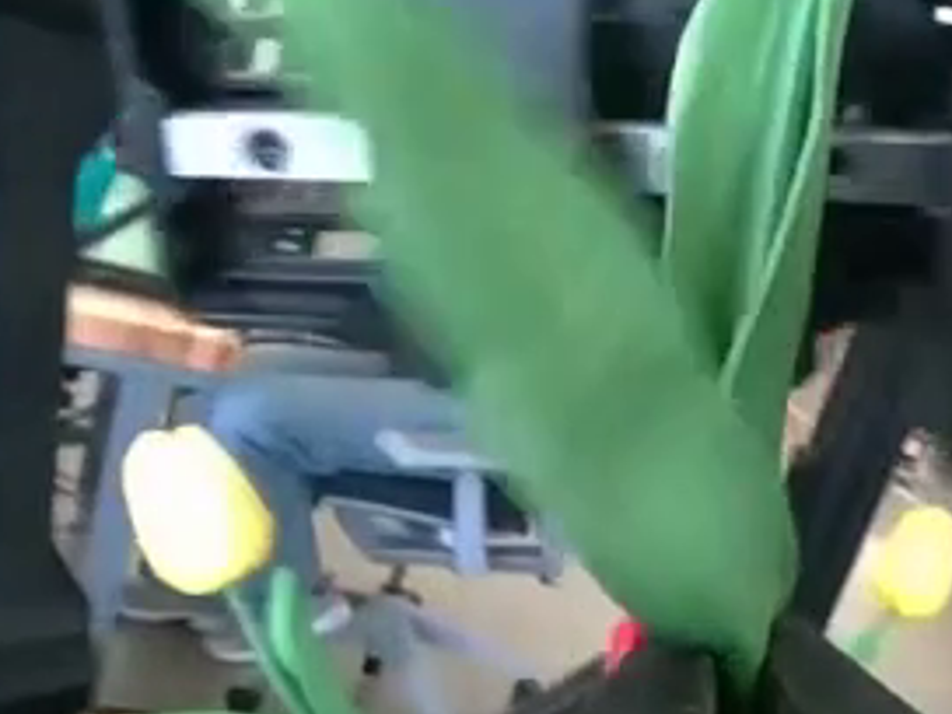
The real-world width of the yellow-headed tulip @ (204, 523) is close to 33 mm.
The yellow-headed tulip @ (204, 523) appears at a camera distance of 306 mm.
